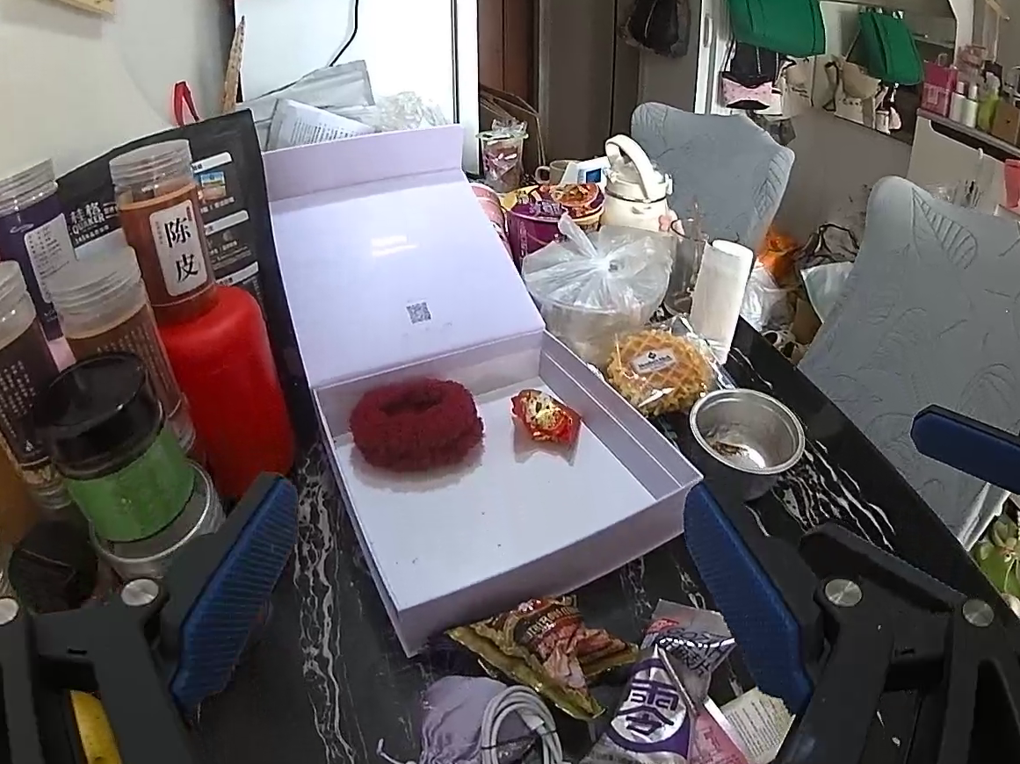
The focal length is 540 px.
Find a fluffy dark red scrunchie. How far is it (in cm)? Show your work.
Position in the image: (423, 424)
Edges: (353, 438), (477, 413)
Size in pixels = √((477 - 353)² + (438 - 413)²) = 126 px
Physical size ≈ 10.0 cm
Distance from the camera = focal length × physical size / size in pixels = 540 × 10.0 / 126 = 42.9 cm
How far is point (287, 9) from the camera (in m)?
0.893
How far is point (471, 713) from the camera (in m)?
0.229
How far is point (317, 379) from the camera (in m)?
0.432
